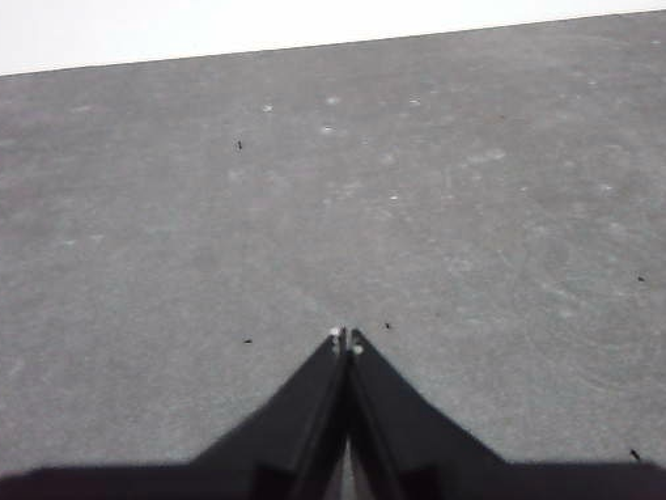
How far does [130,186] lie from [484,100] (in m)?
0.335

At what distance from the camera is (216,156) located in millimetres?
495

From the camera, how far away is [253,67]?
0.684m

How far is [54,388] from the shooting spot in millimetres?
293

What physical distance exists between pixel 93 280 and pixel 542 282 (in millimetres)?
263

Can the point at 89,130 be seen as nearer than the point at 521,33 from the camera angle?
Yes

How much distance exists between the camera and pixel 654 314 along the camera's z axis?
30.8 cm

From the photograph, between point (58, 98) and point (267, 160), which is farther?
point (58, 98)

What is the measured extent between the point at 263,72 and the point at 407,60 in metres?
0.166

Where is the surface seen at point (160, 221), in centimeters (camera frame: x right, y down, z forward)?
(-11.9, -2.0, 41.3)

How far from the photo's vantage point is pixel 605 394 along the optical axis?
269 millimetres

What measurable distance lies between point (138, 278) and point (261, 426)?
0.292 metres

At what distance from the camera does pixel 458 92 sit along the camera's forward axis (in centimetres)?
58.7

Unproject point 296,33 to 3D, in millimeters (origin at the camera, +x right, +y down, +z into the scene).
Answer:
(-46, -270, 735)

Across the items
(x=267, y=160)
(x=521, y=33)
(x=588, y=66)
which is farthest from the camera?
(x=521, y=33)

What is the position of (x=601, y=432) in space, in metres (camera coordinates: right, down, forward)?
(0.114, 0.077, 0.253)

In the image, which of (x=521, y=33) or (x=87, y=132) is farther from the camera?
(x=521, y=33)

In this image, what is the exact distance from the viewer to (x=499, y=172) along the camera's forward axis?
1.469 feet

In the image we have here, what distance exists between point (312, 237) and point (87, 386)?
0.525ft

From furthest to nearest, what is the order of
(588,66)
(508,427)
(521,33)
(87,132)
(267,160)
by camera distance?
(521,33), (588,66), (87,132), (267,160), (508,427)

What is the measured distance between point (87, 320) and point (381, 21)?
56.2cm

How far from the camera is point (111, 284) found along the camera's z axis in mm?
358

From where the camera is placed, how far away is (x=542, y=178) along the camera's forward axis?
0.434m
